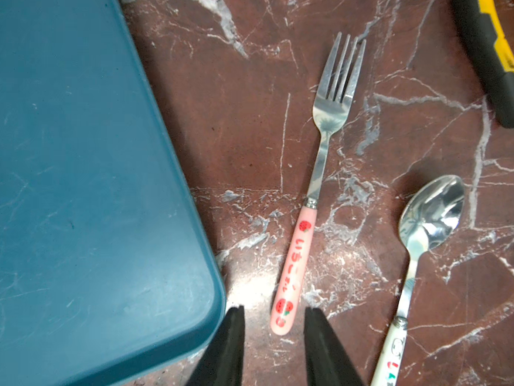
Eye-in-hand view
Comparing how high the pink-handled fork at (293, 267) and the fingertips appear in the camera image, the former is higher.
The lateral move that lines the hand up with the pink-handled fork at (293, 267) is 0.5 inches right.
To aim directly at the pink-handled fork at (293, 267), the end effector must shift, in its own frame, down.
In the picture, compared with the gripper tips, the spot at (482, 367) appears lower.
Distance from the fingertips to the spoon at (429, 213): 4.6 inches.
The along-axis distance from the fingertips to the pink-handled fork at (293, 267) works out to 2.2 inches.
